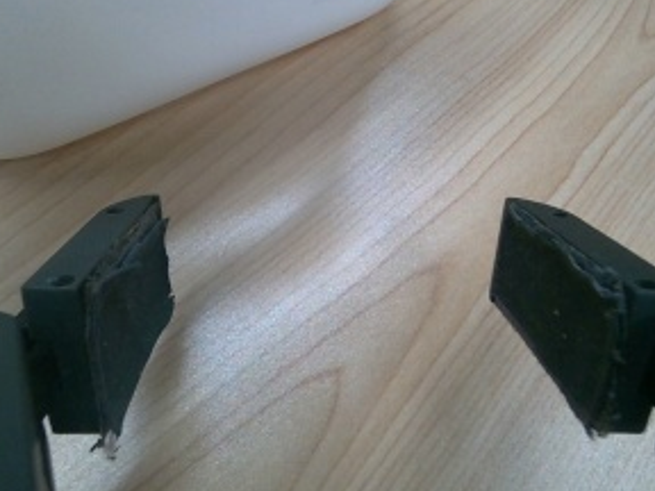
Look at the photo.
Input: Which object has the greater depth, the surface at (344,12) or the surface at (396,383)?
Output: the surface at (344,12)
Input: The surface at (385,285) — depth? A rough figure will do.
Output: 132 mm
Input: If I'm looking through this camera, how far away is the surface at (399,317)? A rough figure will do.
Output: 129 mm
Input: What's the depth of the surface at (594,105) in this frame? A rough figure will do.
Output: 175 mm
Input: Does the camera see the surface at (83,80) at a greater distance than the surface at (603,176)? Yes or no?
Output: no
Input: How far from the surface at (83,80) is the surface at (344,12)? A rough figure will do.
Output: 81 mm
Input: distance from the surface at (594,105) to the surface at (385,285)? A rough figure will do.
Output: 106 mm
